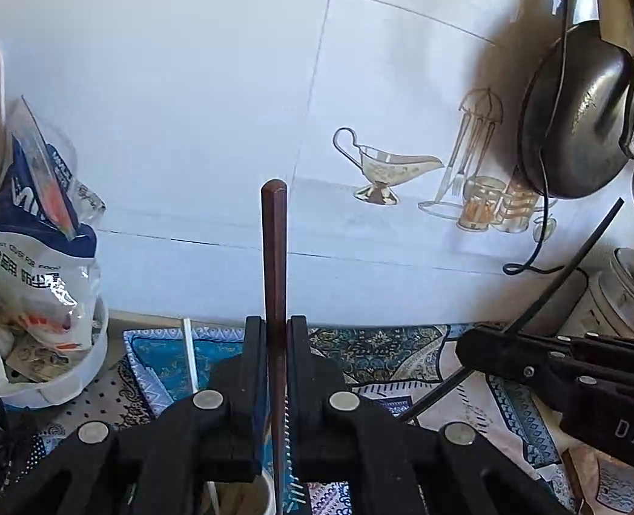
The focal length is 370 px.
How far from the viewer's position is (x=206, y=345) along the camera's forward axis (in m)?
0.481

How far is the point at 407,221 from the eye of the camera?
17.23 inches

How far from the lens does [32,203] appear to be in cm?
23.0

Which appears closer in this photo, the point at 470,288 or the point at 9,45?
the point at 9,45

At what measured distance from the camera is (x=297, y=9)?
0.286 m

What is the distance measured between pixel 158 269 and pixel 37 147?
22.4 cm

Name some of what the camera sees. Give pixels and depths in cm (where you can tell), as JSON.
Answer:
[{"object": "white tub", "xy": [59, 382], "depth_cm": 28.4}, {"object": "white straw", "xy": [190, 353]}, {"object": "brown chopstick", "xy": [275, 256], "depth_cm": 10.9}, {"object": "dark round pan", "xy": [574, 117], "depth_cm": 30.3}]

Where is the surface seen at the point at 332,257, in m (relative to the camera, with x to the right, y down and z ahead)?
(0.019, 0.000, 0.452)

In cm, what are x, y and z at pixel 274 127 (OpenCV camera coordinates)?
(-4.1, -12.8, 35.2)

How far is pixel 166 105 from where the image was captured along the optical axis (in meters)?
0.319

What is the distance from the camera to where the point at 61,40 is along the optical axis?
255 millimetres

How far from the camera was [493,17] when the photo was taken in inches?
12.02

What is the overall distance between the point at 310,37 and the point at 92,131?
24.0cm

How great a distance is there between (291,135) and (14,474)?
0.458m

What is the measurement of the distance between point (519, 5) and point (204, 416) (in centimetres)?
45.8

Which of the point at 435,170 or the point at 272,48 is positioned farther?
the point at 435,170

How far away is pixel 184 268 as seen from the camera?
0.430m

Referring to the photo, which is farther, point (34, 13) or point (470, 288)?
point (470, 288)
